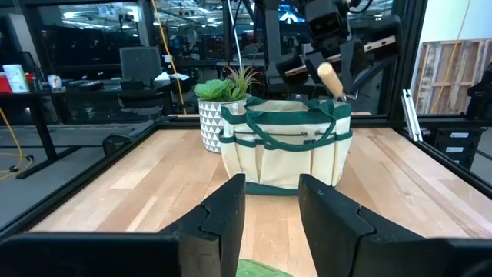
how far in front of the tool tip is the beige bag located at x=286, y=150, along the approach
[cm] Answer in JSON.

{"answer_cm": 24.8}

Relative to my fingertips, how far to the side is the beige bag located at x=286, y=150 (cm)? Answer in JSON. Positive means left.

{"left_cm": -4.6}

